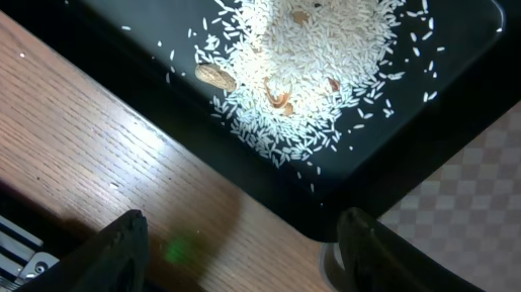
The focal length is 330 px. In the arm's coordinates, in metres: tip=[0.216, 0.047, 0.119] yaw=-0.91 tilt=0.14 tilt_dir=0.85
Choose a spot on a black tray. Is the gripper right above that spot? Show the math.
Black tray: pixel (493, 65)
Going straight down, the gripper lands at: (244, 101)
Offset right in the picture ≈ 0.150 m
Offset up in the picture ≈ 0.029 m
Picture right, in the arm's axes = (cos(yaw), sin(yaw)) = (cos(-0.91), sin(-0.91)) = (0.614, -0.790)
Picture up, in the arm's axes = (-sin(yaw), cos(yaw)) = (0.790, 0.614)
Move = offset right × picture right + offset up × picture up = 0.150 × (0.614, -0.790) + 0.029 × (0.790, 0.614) = (0.115, -0.101) m
Target = tip + move = (0.216, 0.047) + (0.115, -0.101) = (0.331, -0.054) m
Distance to move = √(0.115² + (-0.101)²) = 0.153 m
Lined up (within 0.02 m)? 0.153 ≥ 0.02, so no
